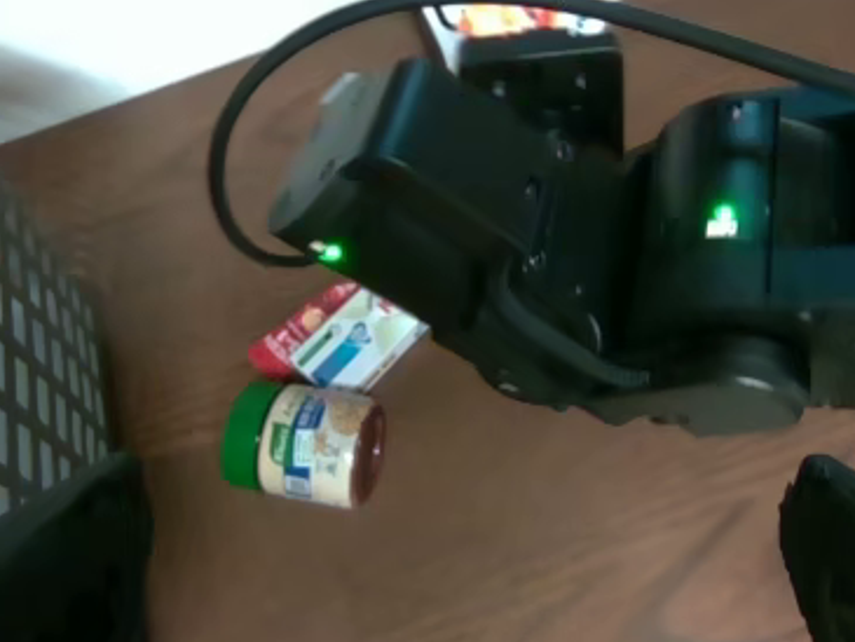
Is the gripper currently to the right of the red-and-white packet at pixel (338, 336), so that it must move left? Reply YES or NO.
YES
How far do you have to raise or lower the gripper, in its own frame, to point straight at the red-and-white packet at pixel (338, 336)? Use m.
down by 0.229 m
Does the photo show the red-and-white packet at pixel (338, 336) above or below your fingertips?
above
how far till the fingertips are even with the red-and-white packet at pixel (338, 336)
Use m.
roughly 0.372 m
